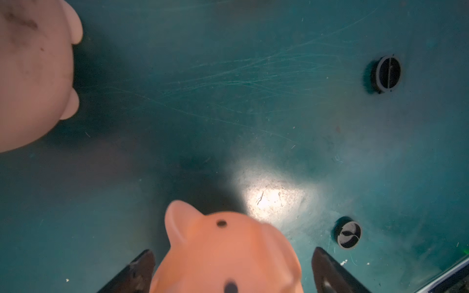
### Do we move right or left to line up with the piggy bank near (41, 28)? Tell me briefly.
Left, judging by the image.

### up or down, tool frame, gripper line to the piggy bank near (41, 28), how far
Use inches. No need to be exact. Answer in a sentence.
Jog 4 inches up.

